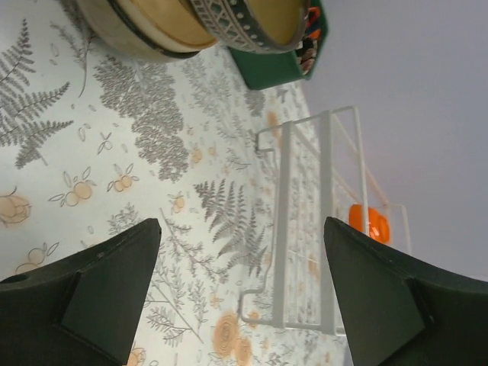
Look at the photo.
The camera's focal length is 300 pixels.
Input: Does a rightward nudge carry the tan bowl at 166,22 away from the centre or toward the centre of the image?
Output: Toward the centre
Input: To look directly at the tan bowl at 166,22, should a person sharing the camera's viewpoint turn left or right?
Output: Left
